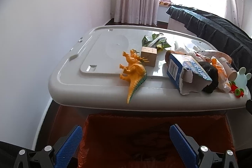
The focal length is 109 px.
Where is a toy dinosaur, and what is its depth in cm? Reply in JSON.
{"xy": [135, 68], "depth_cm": 17.8}
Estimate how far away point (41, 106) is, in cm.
41.3
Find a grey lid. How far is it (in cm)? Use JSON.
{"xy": [90, 56], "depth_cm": 26.8}
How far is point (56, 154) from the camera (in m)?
0.058
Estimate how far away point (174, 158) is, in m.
0.386
